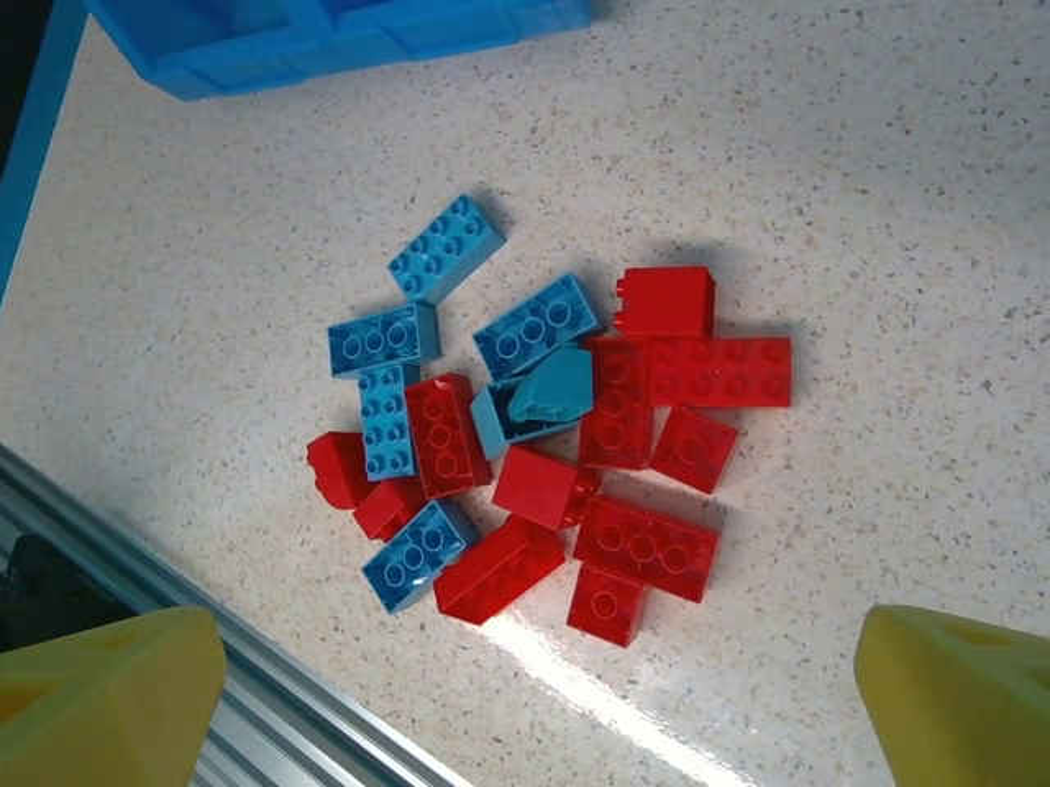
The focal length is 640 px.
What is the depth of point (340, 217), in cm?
41.7
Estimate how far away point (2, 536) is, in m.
0.535
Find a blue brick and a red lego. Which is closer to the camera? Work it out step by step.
Blue brick: at (438, 533), depth ~ 35.6 cm
Red lego: at (512, 558), depth ~ 31.6 cm
Comparison: 31.6 < 35.6
Closer to the camera: red lego
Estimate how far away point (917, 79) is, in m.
0.289
